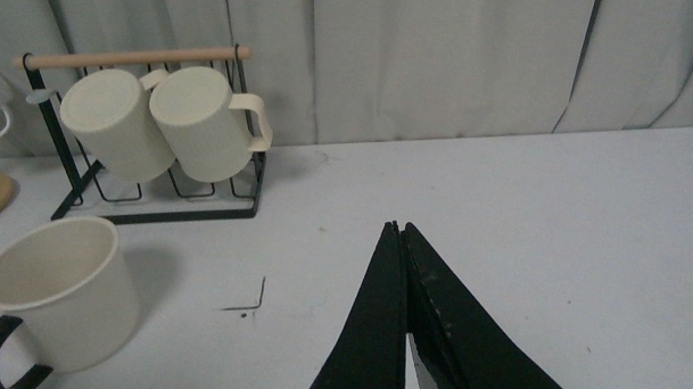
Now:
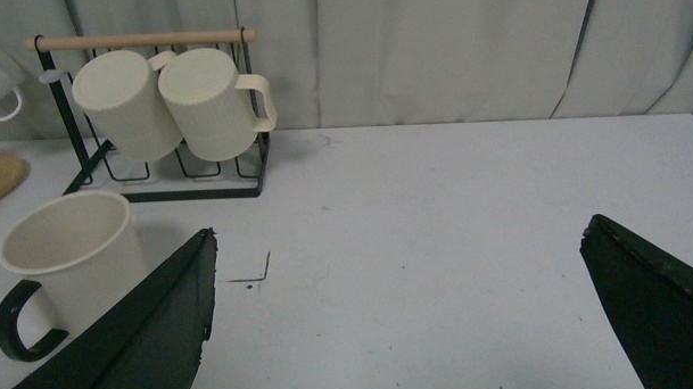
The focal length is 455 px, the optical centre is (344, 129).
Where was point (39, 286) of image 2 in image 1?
[20, 321]
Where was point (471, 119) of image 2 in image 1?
[472, 135]
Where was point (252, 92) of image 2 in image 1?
[246, 112]
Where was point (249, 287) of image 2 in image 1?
[243, 315]
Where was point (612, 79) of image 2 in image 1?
[615, 93]
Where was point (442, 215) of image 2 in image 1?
[443, 237]
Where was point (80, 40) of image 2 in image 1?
[70, 58]
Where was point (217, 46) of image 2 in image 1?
[211, 63]
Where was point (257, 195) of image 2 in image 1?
[253, 215]
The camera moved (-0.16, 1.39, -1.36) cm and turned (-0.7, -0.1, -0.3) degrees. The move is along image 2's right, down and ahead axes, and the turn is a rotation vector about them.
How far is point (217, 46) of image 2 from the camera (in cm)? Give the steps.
Match in image 1: (211, 63)
Lens distortion: small
Corrected for the turn = (211, 63) rotated by (0.7, 0.1, 0.3) degrees = (212, 57)
Parallax in y = 57 - 46 = 11 px
Pixels from centre = 57 - 129 = -72 px
Depth = (focal length · move down - pixels from centre · move ahead) / parallax = (455 · 1.39 - (-72) · (-1.36)) / 11 = (632.45 - 97.92) / 11 = 534.53 / 11 = 48.6 cm
